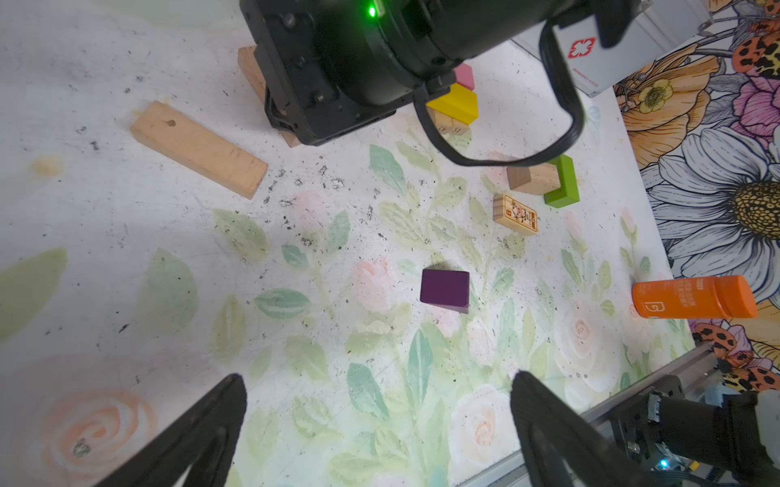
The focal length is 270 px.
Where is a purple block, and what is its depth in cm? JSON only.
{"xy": [443, 291], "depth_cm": 24.4}
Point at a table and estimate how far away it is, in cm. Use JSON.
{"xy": [126, 260], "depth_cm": 16.2}
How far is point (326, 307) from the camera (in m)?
0.209
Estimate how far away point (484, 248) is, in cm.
30.2
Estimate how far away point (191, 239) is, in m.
0.179
